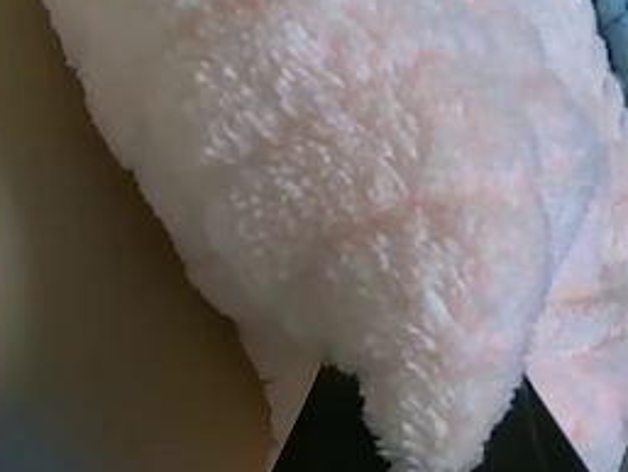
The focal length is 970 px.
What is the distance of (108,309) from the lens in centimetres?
14.7

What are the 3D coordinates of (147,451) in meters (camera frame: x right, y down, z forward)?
(-0.026, 0.034, 0.150)

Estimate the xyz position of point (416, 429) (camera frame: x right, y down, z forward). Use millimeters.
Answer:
(9, 17, 86)

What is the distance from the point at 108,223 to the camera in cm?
14.9

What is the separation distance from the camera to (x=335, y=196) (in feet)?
0.318

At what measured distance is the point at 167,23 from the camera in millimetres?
103

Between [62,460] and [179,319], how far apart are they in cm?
3.5

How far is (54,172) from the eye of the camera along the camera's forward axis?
0.141m

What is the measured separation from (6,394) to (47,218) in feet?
0.085

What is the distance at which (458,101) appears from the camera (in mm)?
102

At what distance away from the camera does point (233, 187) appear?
0.331ft

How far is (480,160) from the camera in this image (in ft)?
0.326

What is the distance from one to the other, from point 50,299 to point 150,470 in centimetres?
3.3

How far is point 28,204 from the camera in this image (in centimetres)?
13.4

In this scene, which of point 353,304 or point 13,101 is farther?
point 13,101

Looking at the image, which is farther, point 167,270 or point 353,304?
point 167,270

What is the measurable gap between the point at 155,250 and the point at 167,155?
0.056 m

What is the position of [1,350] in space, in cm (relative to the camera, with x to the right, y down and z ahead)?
(-4.1, 1.5, 12.7)

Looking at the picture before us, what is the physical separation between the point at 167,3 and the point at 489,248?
0.043 meters
